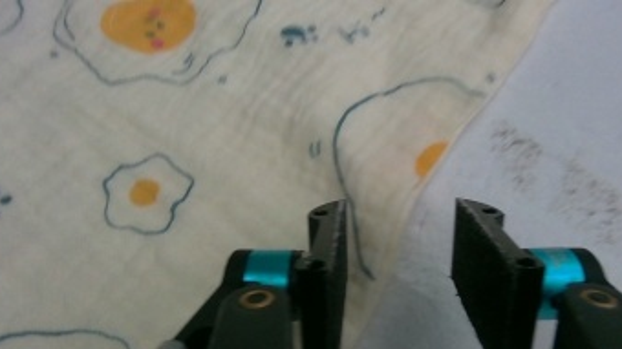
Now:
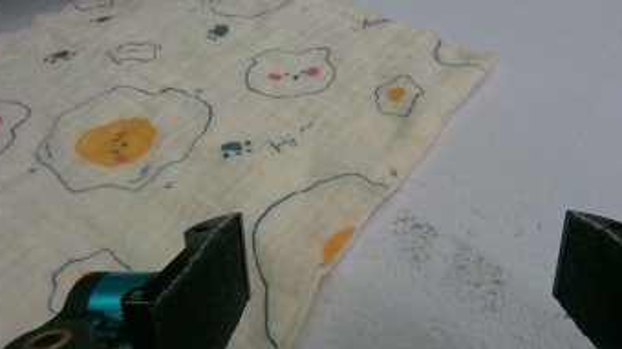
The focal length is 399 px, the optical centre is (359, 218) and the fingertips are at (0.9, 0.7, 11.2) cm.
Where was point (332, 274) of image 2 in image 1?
[424, 194]
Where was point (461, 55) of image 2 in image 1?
out of view
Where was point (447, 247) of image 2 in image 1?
[554, 168]
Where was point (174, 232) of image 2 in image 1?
[237, 138]
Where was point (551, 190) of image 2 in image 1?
out of view
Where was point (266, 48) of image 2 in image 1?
out of view
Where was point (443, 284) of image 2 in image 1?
[552, 210]
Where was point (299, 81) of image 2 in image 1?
out of view
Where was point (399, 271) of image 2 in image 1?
[501, 193]
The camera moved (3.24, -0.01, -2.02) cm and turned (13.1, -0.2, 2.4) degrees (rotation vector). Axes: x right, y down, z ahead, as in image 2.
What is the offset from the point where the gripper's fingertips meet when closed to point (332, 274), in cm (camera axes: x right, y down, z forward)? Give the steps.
Match in image 1: (424, 194)
Lens distortion: small
Corrected for the turn = (424, 194) rotated by (-13.1, 0.2, -2.4) degrees = (427, 283)
Parallax in x = 427 - 332 = 95 px
Pixels from centre = 427 - 359 = 68 px
Depth = (focal length × move right - pixels from centre × move ahead) / parallax = (399 × 3.24 - 68 × (-2.02)) / 95 = (1292.76 - (-137.36)) / 95 = 1430.12 / 95 = 15.1 cm
Right of the camera = (x - centre x) × depth / focal length = (332 - 359) × 15.1 / 399 = -1.0 cm
Down from the camera = (y - centre y) × depth / focal length = (274 - 218) × 15.1 / 399 = 2.1 cm
From the fingertips = (right, down, depth) - fingertips = (-1.0, 2.1, 15.1) - (0.9, 0.7, 11.2) = (-1.9, 1.4, 3.9) cm
Between the fingers? no
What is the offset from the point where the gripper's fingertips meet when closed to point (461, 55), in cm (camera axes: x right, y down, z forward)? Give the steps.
Match in image 1: out of view, so can't triangulate
Depth ≈ 24.1 cm
Right of the camera = (x - centre x) × depth / focal length = (461 - 359) × 24.1 / 399 = 6.2 cm
Down from the camera = (y - centre y) × depth / focal length = (55 - 218) × 24.1 / 399 = -9.8 cm
From the fingertips = (right, down, depth) - fingertips = (6.2, -9.8, 24.1) - (0.9, 0.7, 11.2) = (5.3, -10.5, 12.9) cm
Between the fingers? no
